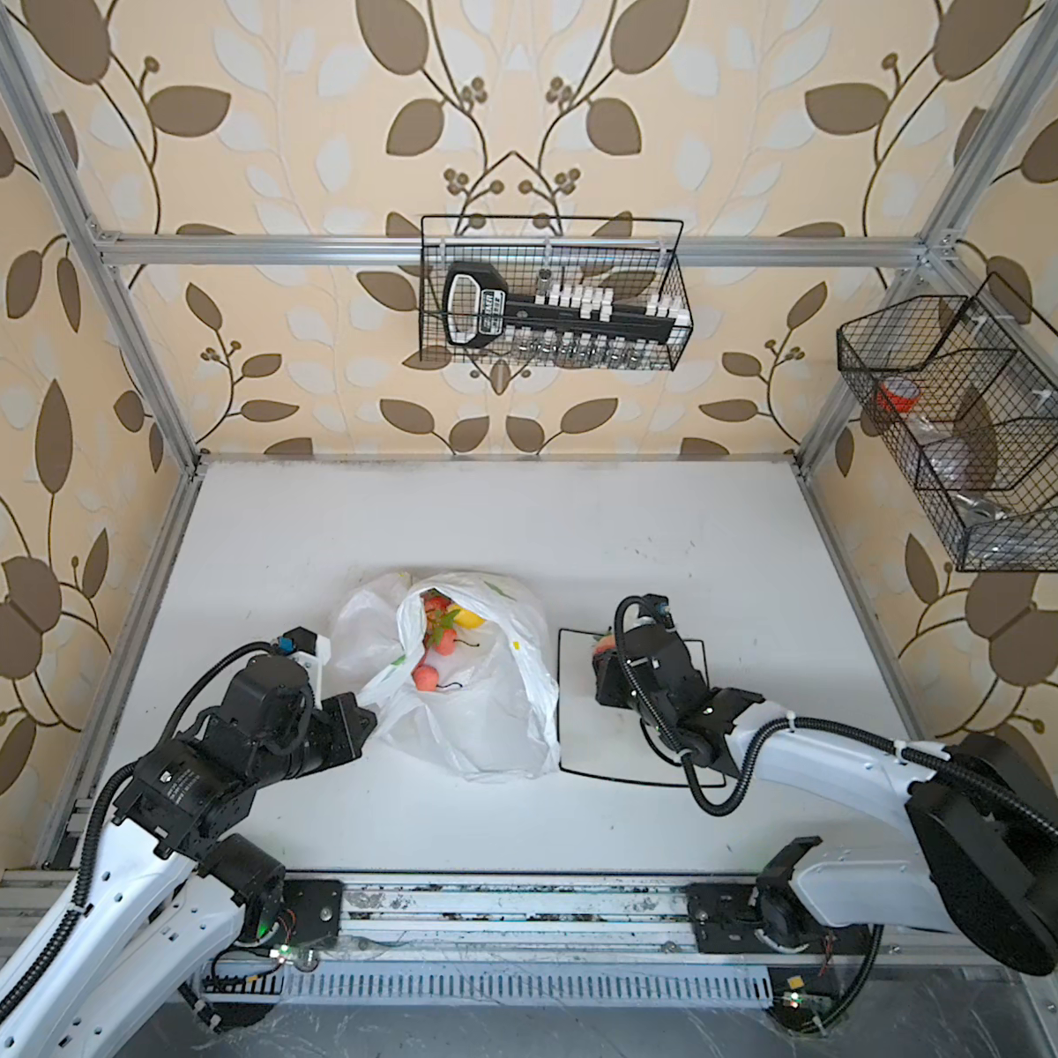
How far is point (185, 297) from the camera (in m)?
1.021
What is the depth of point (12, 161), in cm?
80.7
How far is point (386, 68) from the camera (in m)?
0.784
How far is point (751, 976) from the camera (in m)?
0.718
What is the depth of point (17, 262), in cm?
80.3
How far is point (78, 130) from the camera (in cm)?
84.0
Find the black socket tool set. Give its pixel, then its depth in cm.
(555, 321), 85.9 cm
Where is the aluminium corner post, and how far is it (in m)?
(1046, 53), 0.739 m
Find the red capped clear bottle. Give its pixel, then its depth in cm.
(898, 393), 89.3 cm
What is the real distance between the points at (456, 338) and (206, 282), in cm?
40.9
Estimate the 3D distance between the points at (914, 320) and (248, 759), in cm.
106.4
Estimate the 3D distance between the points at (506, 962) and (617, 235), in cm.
94.3
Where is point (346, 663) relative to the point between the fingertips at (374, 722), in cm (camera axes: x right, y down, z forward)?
-4.5, -5.0, 8.2
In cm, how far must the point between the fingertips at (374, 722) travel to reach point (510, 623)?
19.3
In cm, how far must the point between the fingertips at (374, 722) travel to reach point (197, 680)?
20.0
